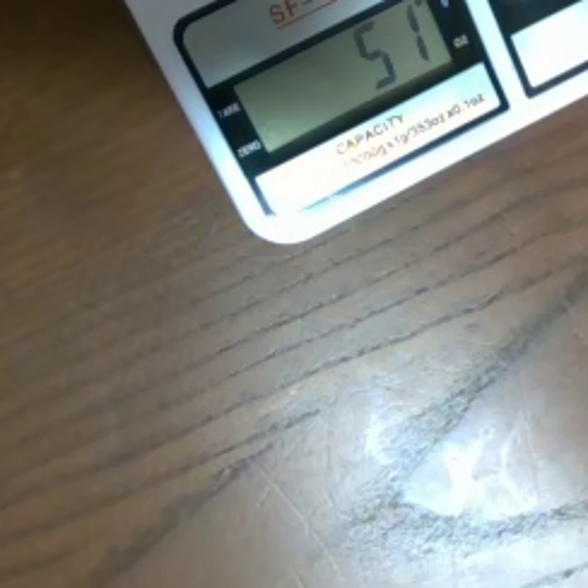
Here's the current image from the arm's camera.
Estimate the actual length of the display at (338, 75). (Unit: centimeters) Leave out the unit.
5.0

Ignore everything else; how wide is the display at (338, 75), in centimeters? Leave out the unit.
1.7

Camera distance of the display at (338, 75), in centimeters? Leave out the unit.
19.0

